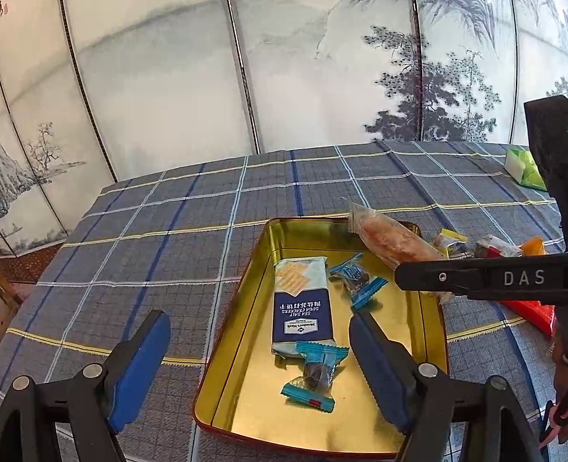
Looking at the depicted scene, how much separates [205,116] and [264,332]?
65.5 centimetres

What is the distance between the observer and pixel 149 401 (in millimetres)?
199

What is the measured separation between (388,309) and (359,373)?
0.256ft

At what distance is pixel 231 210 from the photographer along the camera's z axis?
0.445 metres

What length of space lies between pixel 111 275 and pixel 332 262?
12.31 inches

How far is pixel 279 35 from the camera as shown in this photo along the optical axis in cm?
58.6

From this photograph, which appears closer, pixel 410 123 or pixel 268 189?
pixel 268 189

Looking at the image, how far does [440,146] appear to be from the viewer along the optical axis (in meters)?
0.594

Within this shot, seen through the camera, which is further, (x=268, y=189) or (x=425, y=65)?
(x=425, y=65)

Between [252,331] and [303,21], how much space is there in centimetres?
71.2

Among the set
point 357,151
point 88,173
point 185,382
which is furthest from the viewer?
point 88,173

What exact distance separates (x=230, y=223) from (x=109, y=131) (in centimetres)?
62.8

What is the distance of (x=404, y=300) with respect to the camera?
0.268 m

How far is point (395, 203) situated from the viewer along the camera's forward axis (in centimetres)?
41.2

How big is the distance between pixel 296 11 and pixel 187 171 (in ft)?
1.663

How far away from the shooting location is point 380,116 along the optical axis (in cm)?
72.0

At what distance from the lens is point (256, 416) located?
0.188 meters

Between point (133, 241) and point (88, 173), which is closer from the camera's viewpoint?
point (133, 241)

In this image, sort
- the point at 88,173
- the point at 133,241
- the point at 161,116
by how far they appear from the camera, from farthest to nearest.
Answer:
the point at 88,173
the point at 161,116
the point at 133,241

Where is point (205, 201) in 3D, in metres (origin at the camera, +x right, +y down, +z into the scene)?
(-0.140, -0.053, 0.481)

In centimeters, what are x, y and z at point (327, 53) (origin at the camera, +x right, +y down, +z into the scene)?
(12.5, -46.8, 61.5)

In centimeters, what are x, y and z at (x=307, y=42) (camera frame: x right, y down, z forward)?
(7.1, -49.0, 59.8)

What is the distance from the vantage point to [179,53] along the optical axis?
594mm
